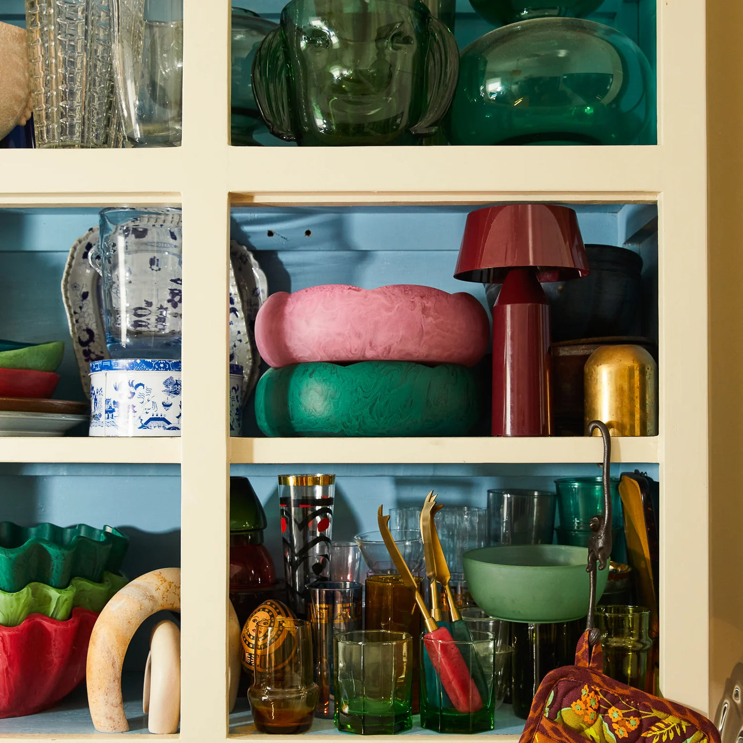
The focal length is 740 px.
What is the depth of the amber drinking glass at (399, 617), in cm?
85.8
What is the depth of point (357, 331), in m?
0.823
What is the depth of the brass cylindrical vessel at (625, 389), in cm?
79.0
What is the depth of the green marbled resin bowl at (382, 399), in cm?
81.7
